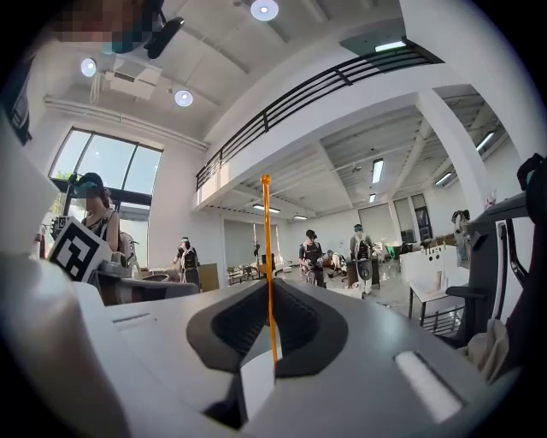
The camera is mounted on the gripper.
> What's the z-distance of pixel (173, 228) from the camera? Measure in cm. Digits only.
322.2
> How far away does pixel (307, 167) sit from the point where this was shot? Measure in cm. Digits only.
257.4
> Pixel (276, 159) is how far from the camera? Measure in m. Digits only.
1.827
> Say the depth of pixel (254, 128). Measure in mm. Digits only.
2406
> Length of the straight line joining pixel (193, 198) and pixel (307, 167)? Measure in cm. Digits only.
336.1
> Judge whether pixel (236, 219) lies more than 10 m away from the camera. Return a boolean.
False
